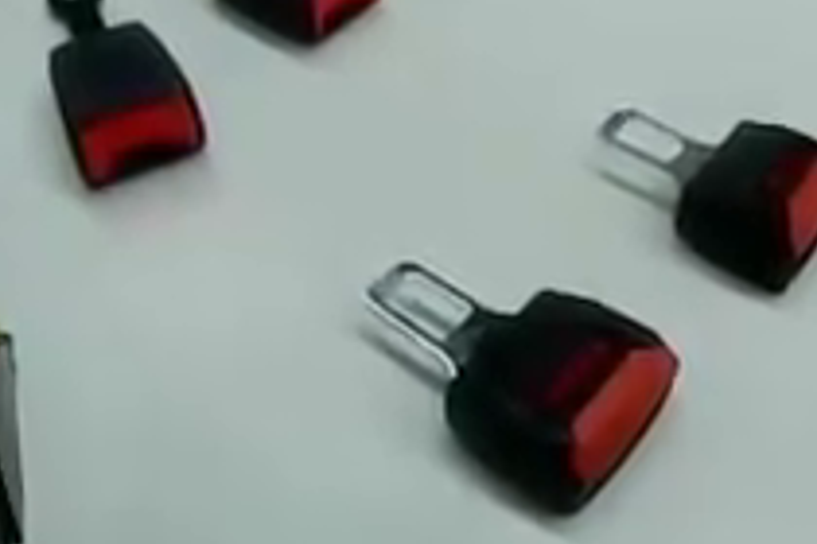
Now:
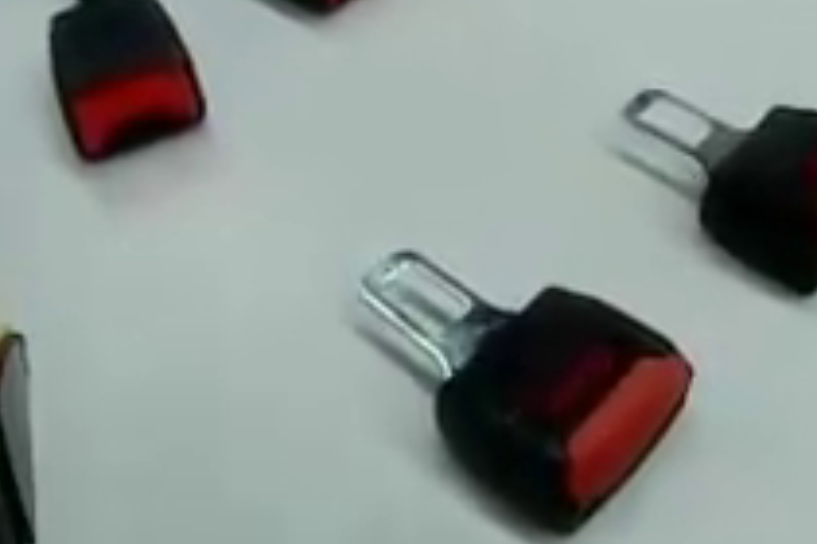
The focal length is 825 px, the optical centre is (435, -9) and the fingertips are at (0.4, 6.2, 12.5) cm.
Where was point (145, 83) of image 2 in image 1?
[147, 113]
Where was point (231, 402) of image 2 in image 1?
[246, 406]
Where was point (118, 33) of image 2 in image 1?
[119, 66]
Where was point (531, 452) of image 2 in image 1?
[536, 438]
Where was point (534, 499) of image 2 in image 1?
[540, 481]
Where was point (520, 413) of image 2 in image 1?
[524, 403]
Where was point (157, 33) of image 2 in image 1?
[157, 65]
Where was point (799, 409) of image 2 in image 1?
[777, 397]
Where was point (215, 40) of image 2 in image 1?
[209, 71]
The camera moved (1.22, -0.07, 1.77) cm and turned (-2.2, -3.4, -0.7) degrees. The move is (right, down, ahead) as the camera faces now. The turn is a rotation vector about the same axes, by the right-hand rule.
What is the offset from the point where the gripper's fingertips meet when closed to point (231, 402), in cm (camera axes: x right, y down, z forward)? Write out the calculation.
Match in image 1: (246, 406)
Lens distortion: large, but it mostly cancels out here
Without the rotation = (246, 406) rotated by (2.2, 3.4, 0.7) degrees = (295, 361)
Parallax in x = 295 - 231 = 64 px
Pixels from centre = 295 - 435 = -140 px
Depth = (focal length × move right - pixels from centre × move ahead) / parallax = (825 × 1.22 - (-140) × 1.77) / 64 = (1006.5 - (-247.8)) / 64 = 1254.3 / 64 = 19.6 cm
Right of the camera ≈ -5.5 cm
Down from the camera ≈ 11.0 cm
Offset = (right, down, depth) - fingertips = (-5.5, 11.0, 19.6) - (0.4, 6.2, 12.5) = (-5.9, 4.8, 7.1) cm
Between the fingers? no
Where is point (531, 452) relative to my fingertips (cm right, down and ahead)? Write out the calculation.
Match in image 1: (536, 438)
Lens distortion: large, but it mostly cancels out here
Without the rotation = (536, 438) rotated by (2.2, 3.4, 0.7) degrees = (578, 403)
Parallax in y = 403 - 452 = -49 px
Pixels from centre = 403 - (-9) = 412 px
Depth = (focal length × move down - pixels from centre × move ahead) / parallax = (825 × (-0.07) - 412 × 1.77) / (-49) = (-57.75 - 729.24) / (-49) = -786.99 / (-49) = 16.1 cm
Right of the camera ≈ 2.1 cm
Down from the camera ≈ 10.2 cm
Offset = (right, down, depth) - fingertips = (2.1, 10.2, 16.1) - (0.4, 6.2, 12.5) = (1.7, 4.0, 3.6) cm
Between the fingers? no
